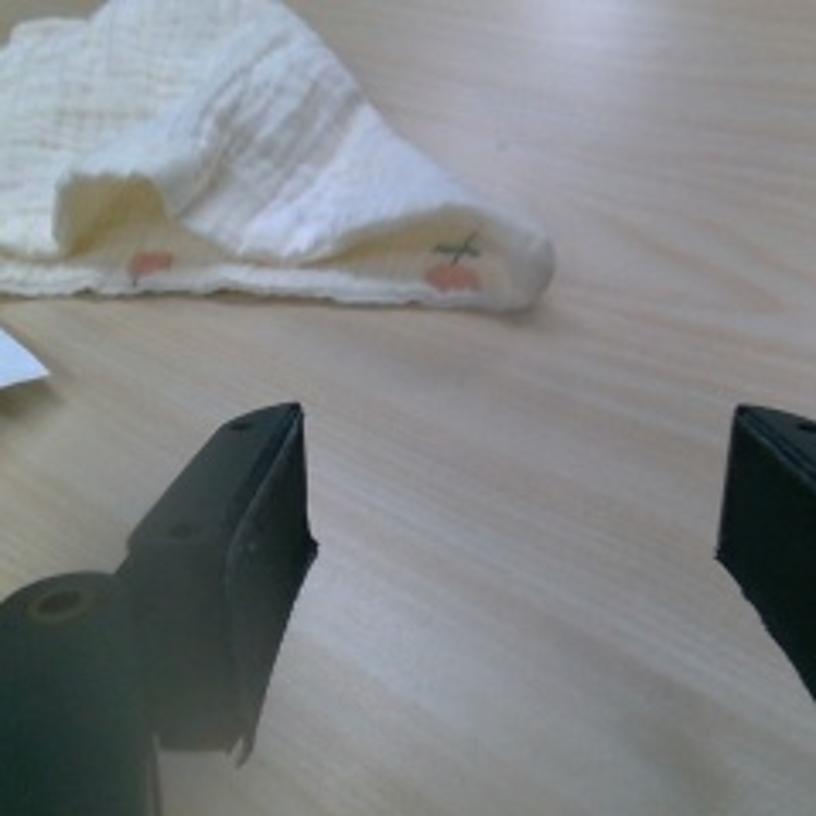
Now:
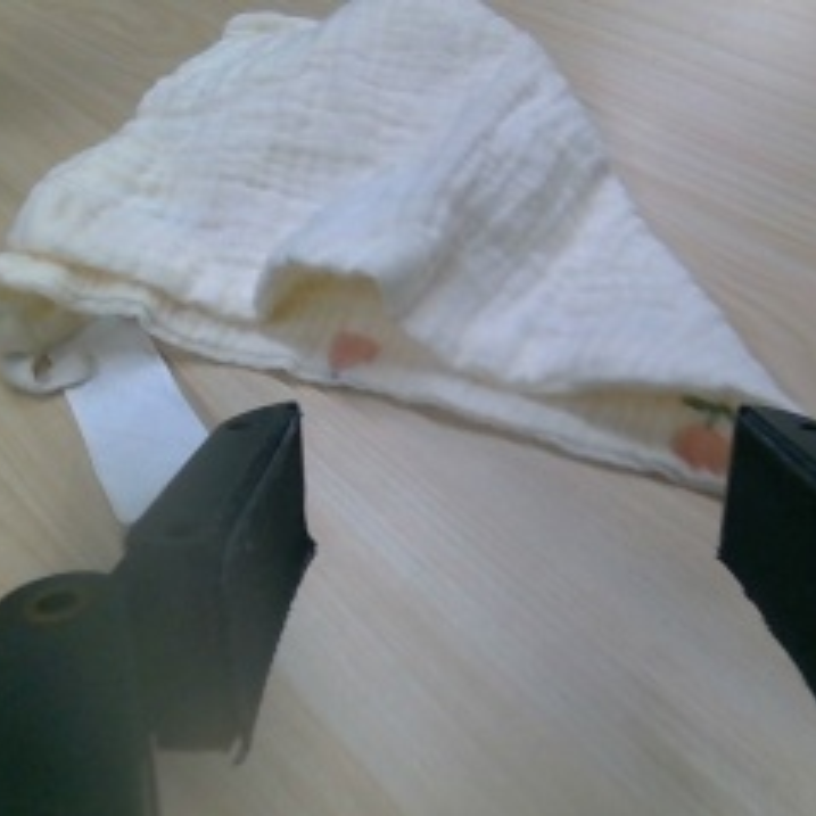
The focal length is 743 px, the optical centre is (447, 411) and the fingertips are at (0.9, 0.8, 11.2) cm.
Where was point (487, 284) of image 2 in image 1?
[261, 190]
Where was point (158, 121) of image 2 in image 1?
out of view
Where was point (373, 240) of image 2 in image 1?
[147, 152]
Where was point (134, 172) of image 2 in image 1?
out of view
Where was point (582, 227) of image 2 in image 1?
[342, 142]
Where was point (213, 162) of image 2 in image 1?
[5, 132]
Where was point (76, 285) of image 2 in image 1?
out of view
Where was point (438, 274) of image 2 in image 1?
[214, 182]
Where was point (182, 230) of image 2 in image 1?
out of view
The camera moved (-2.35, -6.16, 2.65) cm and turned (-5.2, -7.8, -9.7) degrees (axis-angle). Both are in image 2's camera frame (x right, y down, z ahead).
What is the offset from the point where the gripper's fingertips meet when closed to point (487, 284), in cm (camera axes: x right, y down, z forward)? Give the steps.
In image 1: (261, 190)
Lens distortion: small
With the camera's turn undone = (261, 190) rotated by (5.2, 7.8, 9.7) degrees = (407, 100)
Disparity in y = 100 - 284 = -184 px
Pixels from centre = 100 - 411 = -311 px
Depth = (focal length * move down - pixels from centre * move ahead) / disparity = (743 * (-6.16) - (-311) * 2.65) / (-184) = (-4576.88 - (-824.15)) / (-184) = -3752.73 / (-184) = 20.4 cm
Right of the camera = (x - centre x) * depth / focal length = (487 - 447) * 20.4 / 743 = 1.1 cm
Down from the camera = (y - centre y) * depth / focal length = (284 - 411) * 20.4 / 743 = -3.5 cm
Offset = (right, down, depth) - fingertips = (1.1, -3.5, 20.4) - (0.9, 0.8, 11.2) = (0.2, -4.3, 9.2) cm
Between the fingers? no
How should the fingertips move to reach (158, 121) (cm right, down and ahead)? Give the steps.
In image 1: out of view, so can't triangulate
Estimated depth: about 24.3 cm
Right of the camera = (x - centre x) * depth / focal length = (158 - 447) * 24.3 / 743 = -9.5 cm
Down from the camera = (y - centre y) * depth / focal length = (121 - 411) * 24.3 / 743 = -9.5 cm
Offset = (right, down, depth) - fingertips = (-9.5, -9.5, 24.3) - (0.9, 0.8, 11.2) = (-10.4, -10.3, 13.1) cm
Between the fingers? no
